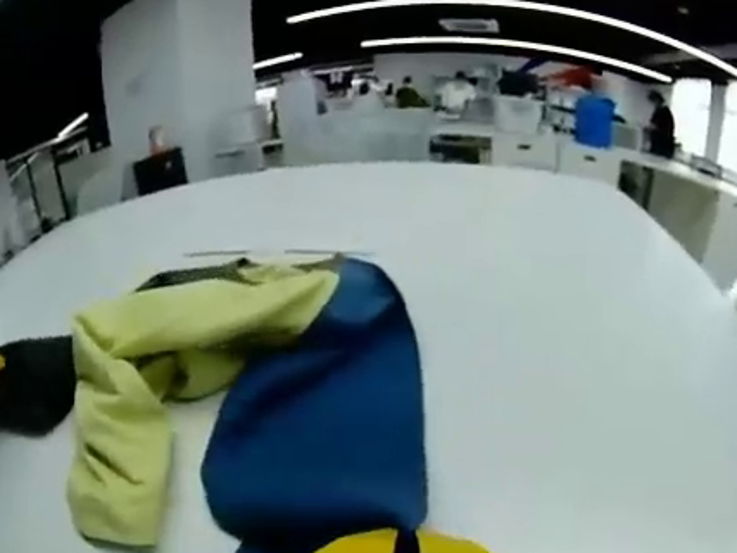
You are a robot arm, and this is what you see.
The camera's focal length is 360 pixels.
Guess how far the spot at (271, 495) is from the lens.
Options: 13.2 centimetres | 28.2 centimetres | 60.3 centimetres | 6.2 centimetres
13.2 centimetres
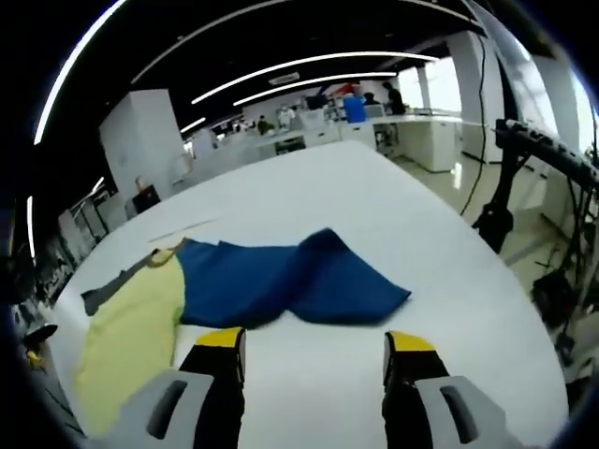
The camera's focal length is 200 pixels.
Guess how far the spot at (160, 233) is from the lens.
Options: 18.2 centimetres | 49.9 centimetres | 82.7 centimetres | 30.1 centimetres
49.9 centimetres
